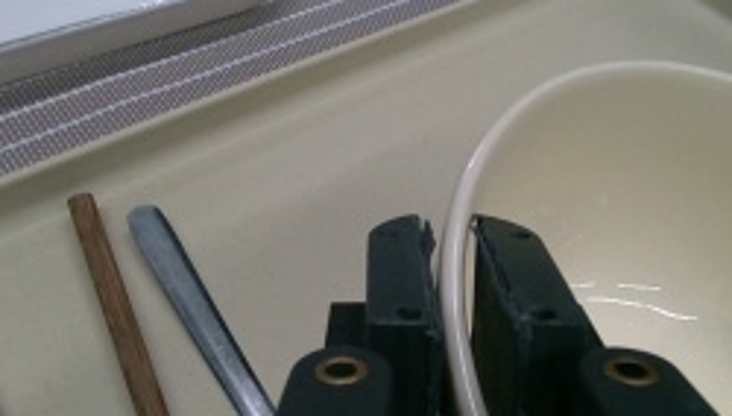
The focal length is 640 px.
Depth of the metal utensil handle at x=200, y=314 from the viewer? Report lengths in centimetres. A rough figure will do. The camera is 16 centimetres from the metal utensil handle at x=200, y=314.
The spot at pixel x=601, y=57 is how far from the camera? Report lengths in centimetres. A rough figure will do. The camera is 26 centimetres from the spot at pixel x=601, y=57.
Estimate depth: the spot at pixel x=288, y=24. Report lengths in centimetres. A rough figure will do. That's 25 centimetres.
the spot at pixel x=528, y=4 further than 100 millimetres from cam yes
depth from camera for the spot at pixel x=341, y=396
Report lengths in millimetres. Around 66 millimetres.
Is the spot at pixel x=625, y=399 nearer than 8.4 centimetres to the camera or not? yes
